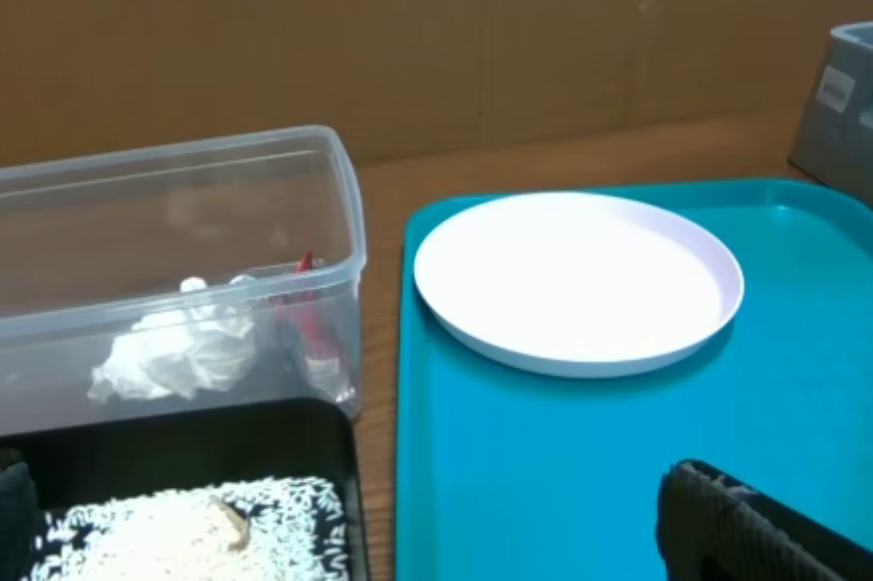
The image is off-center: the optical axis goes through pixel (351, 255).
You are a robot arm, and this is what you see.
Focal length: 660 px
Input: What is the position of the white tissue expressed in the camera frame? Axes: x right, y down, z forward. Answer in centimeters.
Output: -7.2, 4.2, 28.4
